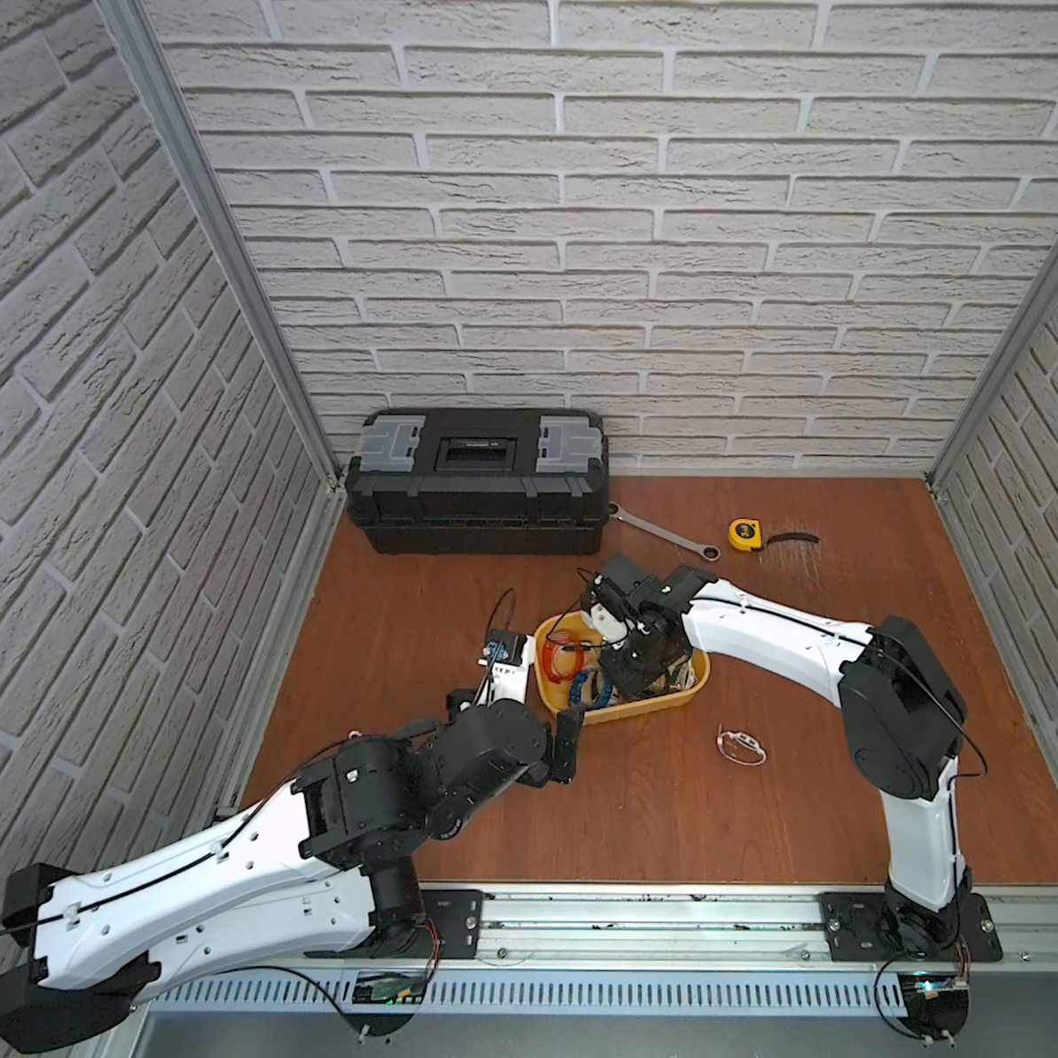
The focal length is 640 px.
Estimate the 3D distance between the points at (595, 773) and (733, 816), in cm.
19.0
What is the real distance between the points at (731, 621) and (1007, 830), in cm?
55.0
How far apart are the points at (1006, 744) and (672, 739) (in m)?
0.47
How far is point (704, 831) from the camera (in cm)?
83.0
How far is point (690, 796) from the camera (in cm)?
85.8
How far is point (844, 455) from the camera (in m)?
1.25
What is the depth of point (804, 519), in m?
1.17
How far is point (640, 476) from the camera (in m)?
1.25
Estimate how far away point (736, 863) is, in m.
0.80
